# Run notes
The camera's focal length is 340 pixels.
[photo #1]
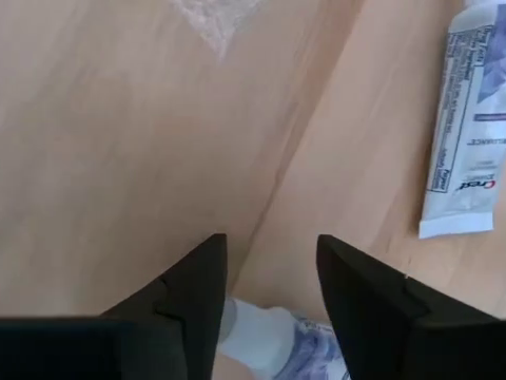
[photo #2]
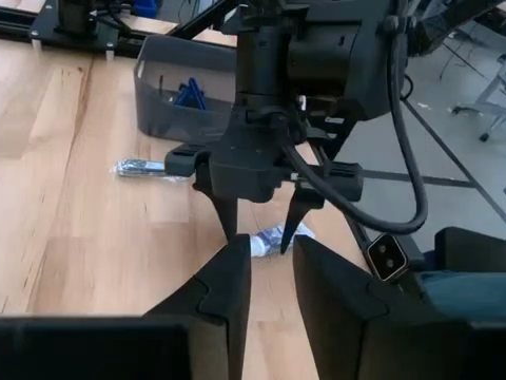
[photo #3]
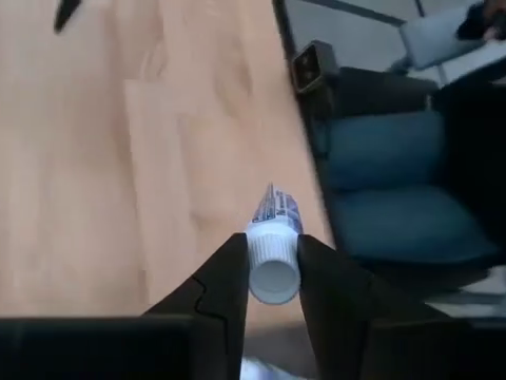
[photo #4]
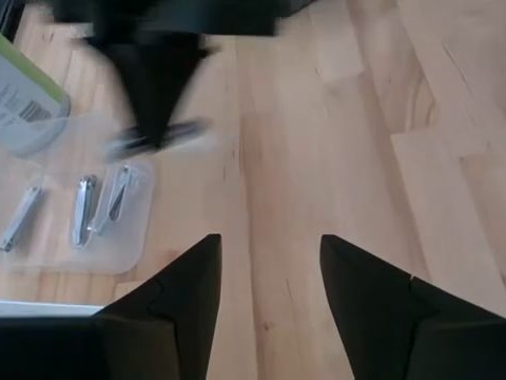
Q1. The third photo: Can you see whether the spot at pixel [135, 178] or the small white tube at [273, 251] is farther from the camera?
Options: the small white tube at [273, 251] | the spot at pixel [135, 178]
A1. the spot at pixel [135, 178]

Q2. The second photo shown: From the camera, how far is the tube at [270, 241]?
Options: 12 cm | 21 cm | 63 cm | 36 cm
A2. 36 cm

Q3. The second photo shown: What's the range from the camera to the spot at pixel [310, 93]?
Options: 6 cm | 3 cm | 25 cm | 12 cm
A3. 25 cm

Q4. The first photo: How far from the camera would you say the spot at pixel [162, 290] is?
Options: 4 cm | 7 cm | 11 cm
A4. 7 cm

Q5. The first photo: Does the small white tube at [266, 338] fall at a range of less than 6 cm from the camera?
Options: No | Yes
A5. No

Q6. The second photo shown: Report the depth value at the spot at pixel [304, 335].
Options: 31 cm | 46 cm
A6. 31 cm

